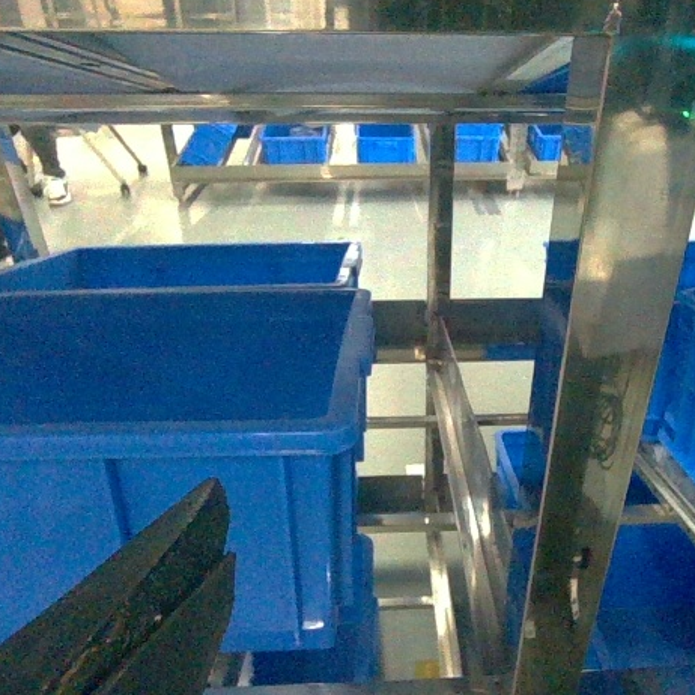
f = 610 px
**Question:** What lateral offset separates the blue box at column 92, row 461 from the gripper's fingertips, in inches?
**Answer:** To line the gripper up with the blue box at column 92, row 461, it needs to move 7.7 inches left.

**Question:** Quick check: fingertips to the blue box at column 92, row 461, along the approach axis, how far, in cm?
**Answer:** Along where the gripper points, the separation between its tips and the blue box at column 92, row 461 is 18.5 centimetres.

